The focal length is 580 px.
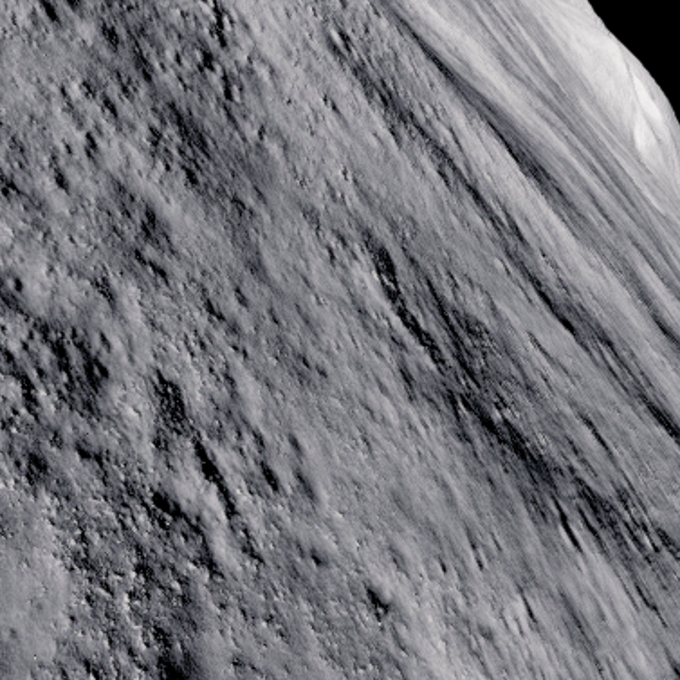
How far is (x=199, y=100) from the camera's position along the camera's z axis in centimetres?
1507

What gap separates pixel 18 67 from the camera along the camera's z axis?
34.9ft

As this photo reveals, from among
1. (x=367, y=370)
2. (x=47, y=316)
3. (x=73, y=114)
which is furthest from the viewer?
(x=367, y=370)

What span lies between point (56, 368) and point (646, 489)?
73.1ft

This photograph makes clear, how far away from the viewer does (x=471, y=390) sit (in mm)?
17199

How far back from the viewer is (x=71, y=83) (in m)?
11.6

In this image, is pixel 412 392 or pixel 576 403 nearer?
pixel 412 392

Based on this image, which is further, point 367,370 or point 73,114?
point 367,370

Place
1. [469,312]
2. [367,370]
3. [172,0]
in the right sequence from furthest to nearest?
[469,312], [172,0], [367,370]

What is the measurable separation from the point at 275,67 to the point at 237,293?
1202 cm

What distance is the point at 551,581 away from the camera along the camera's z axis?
14.3m

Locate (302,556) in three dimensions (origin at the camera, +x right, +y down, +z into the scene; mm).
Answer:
(-629, 3381, 9329)

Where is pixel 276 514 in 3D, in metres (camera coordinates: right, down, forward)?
(-1.04, 2.78, 9.41)

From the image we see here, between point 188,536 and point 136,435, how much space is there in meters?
1.61

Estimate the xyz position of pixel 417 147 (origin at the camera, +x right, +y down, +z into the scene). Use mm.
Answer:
(3683, -9386, 27748)

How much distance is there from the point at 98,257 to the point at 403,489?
751cm

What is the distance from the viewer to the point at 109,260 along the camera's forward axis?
9784 millimetres

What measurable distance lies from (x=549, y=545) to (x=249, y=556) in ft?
31.2

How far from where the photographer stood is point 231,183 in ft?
46.5

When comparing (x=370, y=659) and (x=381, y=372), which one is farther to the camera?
(x=381, y=372)

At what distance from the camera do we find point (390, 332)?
15.8 m

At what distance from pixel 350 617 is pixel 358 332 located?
6.91m

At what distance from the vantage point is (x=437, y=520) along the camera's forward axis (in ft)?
40.8
